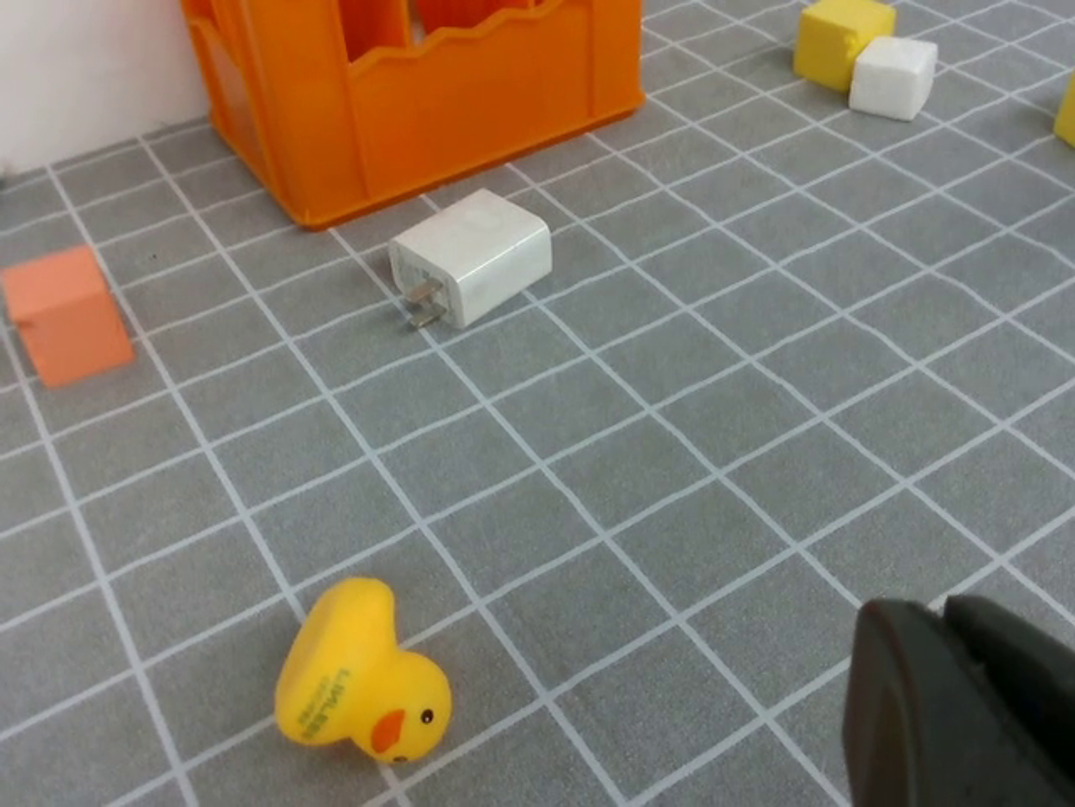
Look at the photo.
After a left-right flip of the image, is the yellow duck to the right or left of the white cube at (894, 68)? Right
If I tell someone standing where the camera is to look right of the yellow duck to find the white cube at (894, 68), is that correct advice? Yes
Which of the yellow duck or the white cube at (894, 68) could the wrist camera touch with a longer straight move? The white cube
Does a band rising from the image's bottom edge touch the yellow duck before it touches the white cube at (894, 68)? Yes
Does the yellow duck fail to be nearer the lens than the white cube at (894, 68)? No
